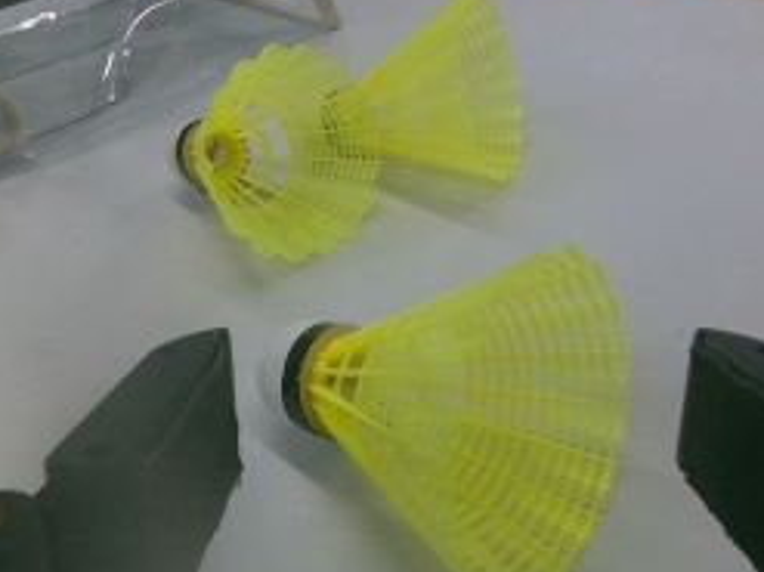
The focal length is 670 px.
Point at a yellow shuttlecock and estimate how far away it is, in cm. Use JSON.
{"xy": [283, 165], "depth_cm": 24.4}
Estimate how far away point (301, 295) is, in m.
0.207
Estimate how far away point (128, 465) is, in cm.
6.6
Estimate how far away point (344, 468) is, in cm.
15.8
